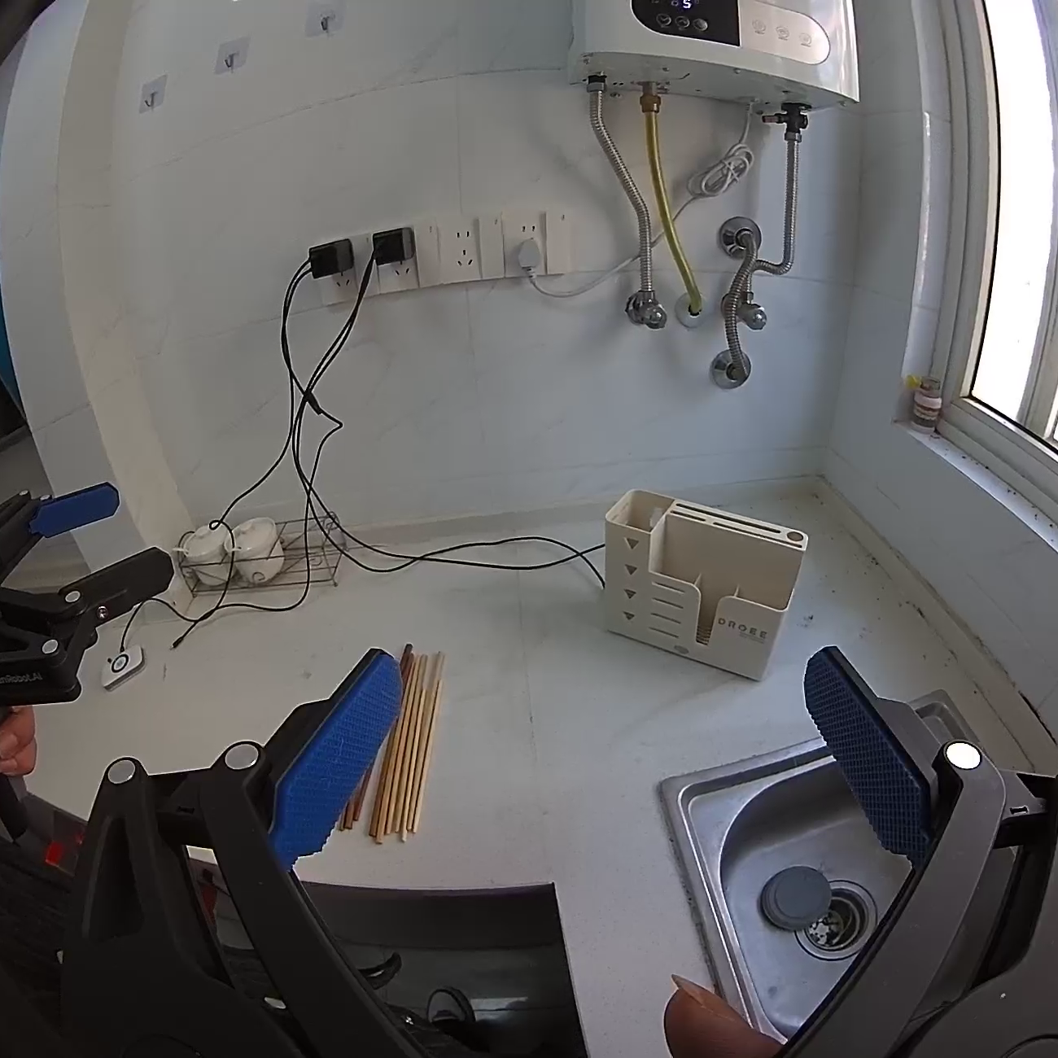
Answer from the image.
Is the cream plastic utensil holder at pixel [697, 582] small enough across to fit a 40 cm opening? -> yes
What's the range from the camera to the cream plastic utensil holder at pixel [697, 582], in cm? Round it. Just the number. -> 55
